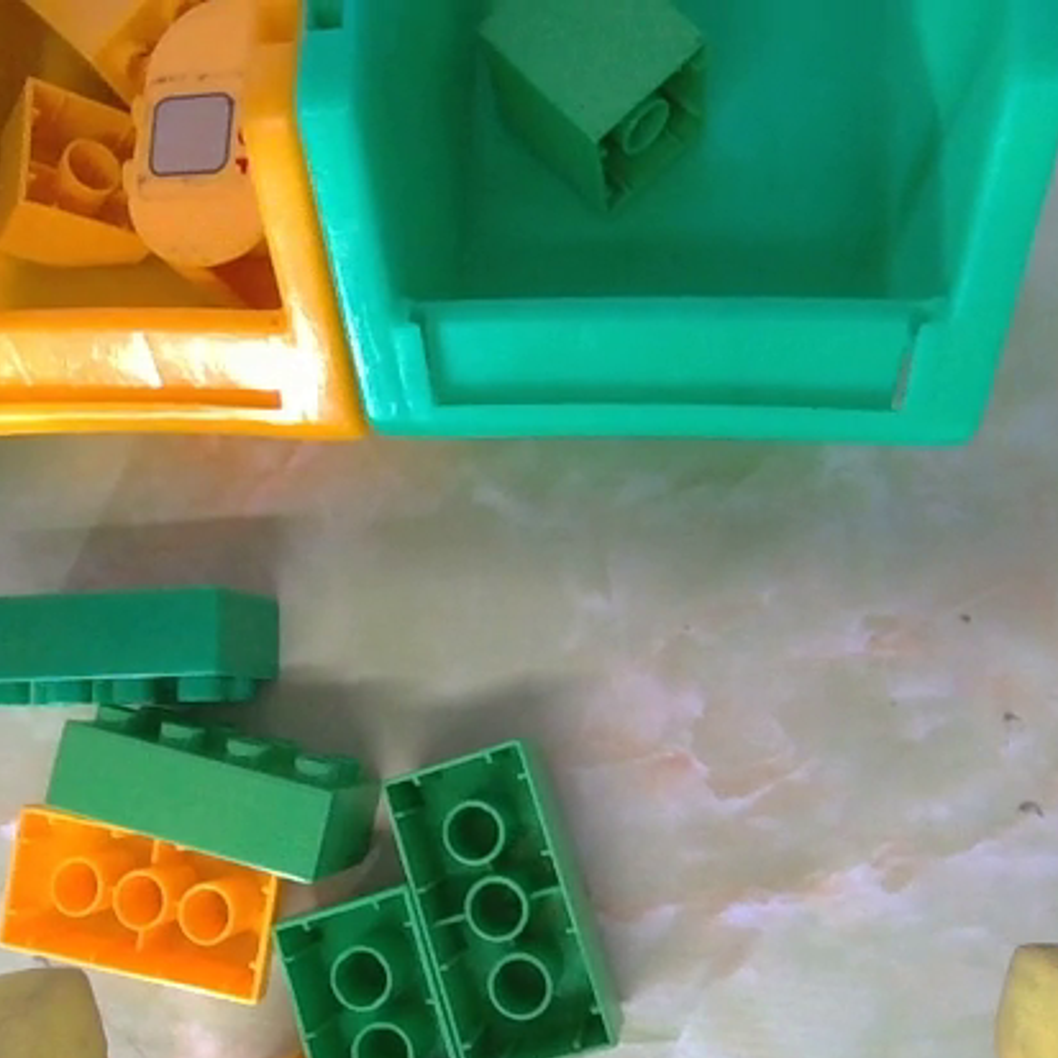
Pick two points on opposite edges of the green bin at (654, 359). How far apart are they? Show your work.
True size ≈ 12.0 cm
Edge pixels: (321, 221), (1036, 221)
Size in pixels = 1036 - 321 = 715 px
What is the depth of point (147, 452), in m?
0.25
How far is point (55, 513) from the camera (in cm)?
25.6
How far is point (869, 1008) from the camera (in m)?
0.21
